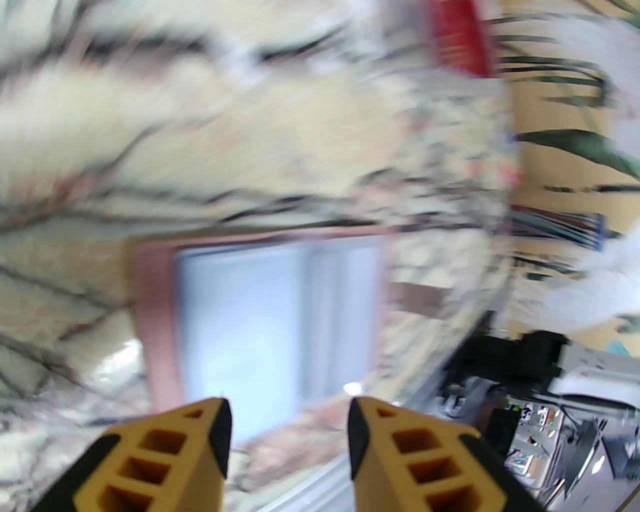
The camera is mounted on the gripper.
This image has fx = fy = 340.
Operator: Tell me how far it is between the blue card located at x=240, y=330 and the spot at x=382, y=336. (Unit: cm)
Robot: 13.0 centimetres
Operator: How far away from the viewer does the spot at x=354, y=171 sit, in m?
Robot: 0.187 metres
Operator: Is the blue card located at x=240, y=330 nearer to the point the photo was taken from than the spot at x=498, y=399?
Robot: yes
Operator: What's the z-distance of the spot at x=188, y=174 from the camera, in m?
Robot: 0.122 metres
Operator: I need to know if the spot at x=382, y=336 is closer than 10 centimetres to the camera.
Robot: no
